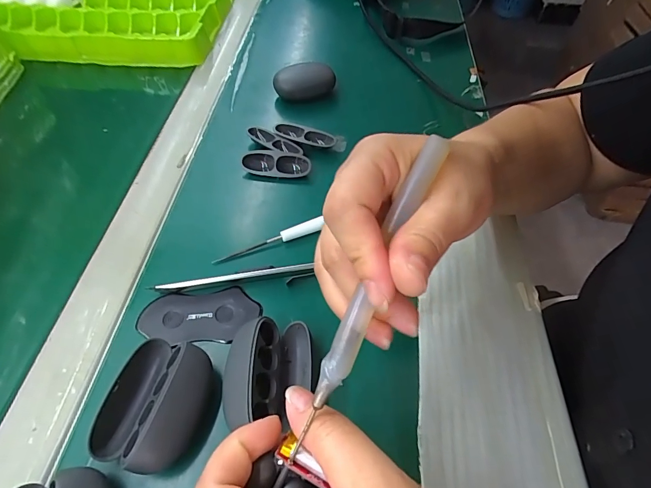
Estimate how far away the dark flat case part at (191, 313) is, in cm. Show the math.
Endpoints: (135, 324), (262, 310)
Physical span ≈ 8.9 cm
Span in the image = √((262 − 135)² + (324 − 310)²) = 128 px
Focal length ≈ 380 px
Distance from the camera = focal length × physical span / span in the image = 380 × 8.9 / 128 = 26.4 cm
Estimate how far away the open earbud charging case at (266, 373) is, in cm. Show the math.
Endpoints: (262, 316), (262, 418)
Physical span ≈ 6.2 cm
Span in the image = 418 − 316 = 102 px
Distance from the camera = focal length × physical span / span in the image = 380 × 6.2 / 102 = 23.1 cm
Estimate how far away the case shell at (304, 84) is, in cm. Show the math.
Endpoints: (273, 87), (335, 75)
Physical span ≈ 6.9 cm
Span in the image = √((335 − 273)² + (87 − 75)²) = 63 px
Distance from the camera = focal length × physical span / span in the image = 380 × 6.9 / 63 = 41.6 cm
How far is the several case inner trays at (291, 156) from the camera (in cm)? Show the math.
Endpoints: (247, 133), (336, 141)
Physical span ≈ 8.6 cm
Span in the image = √((336 − 247)² + (141 − 133)²) = 89 px
Distance from the camera = focal length × physical span / span in the image = 380 × 8.6 / 89 = 36.7 cm
